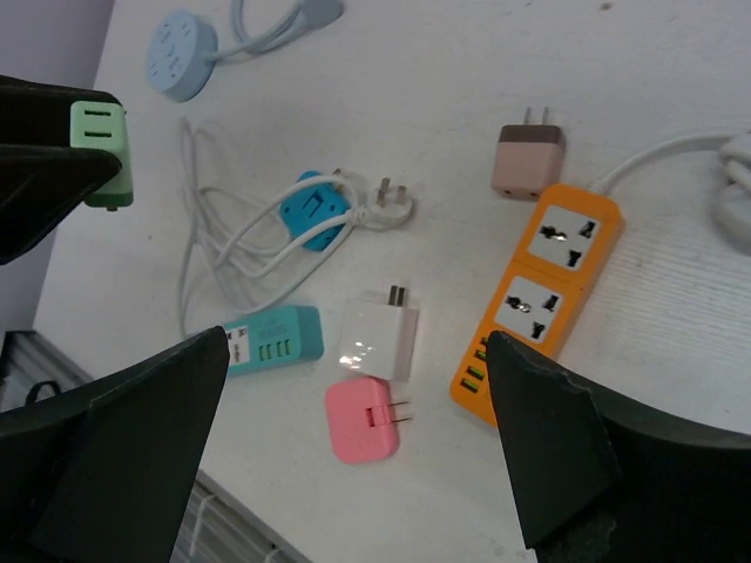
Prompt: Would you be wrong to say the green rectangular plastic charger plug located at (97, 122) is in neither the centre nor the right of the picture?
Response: no

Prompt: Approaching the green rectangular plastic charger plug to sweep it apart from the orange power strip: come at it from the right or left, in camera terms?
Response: right

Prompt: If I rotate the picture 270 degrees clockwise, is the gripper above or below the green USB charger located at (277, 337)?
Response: above

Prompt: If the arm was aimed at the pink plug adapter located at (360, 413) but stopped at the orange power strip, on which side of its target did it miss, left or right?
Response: right

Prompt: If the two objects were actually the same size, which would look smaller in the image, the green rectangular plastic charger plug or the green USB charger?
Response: the green USB charger

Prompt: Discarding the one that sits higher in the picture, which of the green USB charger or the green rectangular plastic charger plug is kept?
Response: the green USB charger

